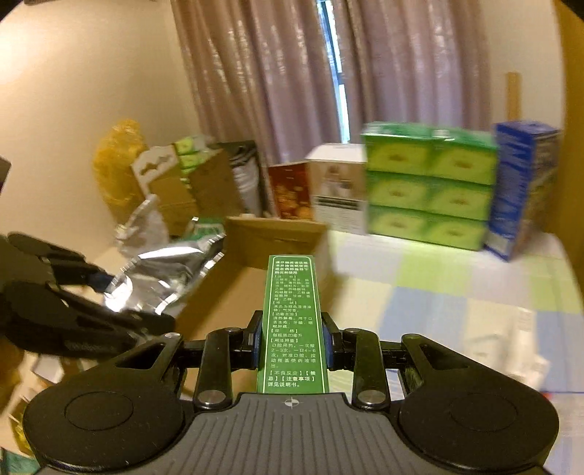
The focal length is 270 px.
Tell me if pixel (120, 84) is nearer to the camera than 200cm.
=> yes
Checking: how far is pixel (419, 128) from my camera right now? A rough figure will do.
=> That's 45cm.
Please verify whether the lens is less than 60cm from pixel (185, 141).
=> no
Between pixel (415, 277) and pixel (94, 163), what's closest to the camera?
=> Pixel (415, 277), it seems.
